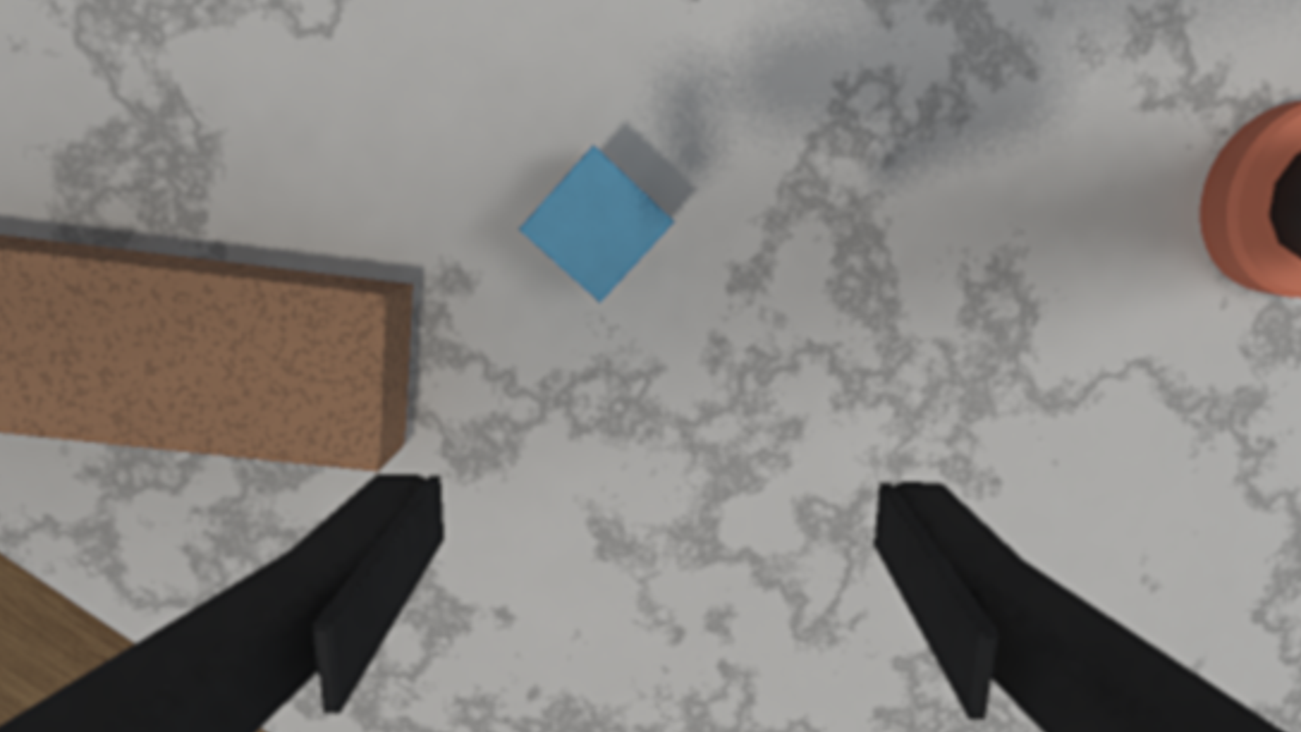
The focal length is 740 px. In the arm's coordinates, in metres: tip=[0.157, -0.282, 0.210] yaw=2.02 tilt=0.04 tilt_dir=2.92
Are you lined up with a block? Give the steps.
Block: pixel (596, 223)
Spot straight below the gripper: (651, 296)
Error right in the picture ≈ -0.022 m
Error up in the picture ≈ 0.035 m
Picture right, in the arm's axes = (cos(yaw), sin(yaw)) = (cos(2.02), sin(2.02)) = (-0.434, 0.901)
Picture up, in the arm's axes = (-sin(yaw), cos(yaw)) = (-0.901, -0.434)
Move = error right · picture right + error up · picture up = -0.022 · (-0.434, 0.901) + 0.035 · (-0.901, -0.434) = (-0.022, -0.035) m
New position = tip + move = (0.157, -0.282) + (-0.022, -0.035) = (0.135, -0.317) m
Distance to move = √((-0.022)² + (-0.035)²) = 0.041 m
Lined up (within 0.02 m)? 0.041 ≥ 0.02, so no
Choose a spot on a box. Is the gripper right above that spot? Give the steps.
Box: pixel (159, 350)
Spot straight below the gripper: (651, 296)
Error right in the picture ≈ -0.205 m
Error up in the picture ≈ -0.021 m
Picture right, in the arm's axes = (cos(yaw), sin(yaw)) = (cos(2.02), sin(2.02)) = (-0.434, 0.901)
Picture up, in the arm's axes = (-sin(yaw), cos(yaw)) = (-0.901, -0.434)
Move = error right · picture right + error up · picture up = -0.205 · (-0.434, 0.901) + (-0.021) · (-0.901, -0.434) = (0.108, -0.176) m
New position = tip + move = (0.157, -0.282) + (0.108, -0.176) = (0.265, -0.458) m
Distance to move = √(0.108² + (-0.176)²) = 0.206 m
Lined up (within 0.02 m)? 0.206 ≥ 0.02, so no
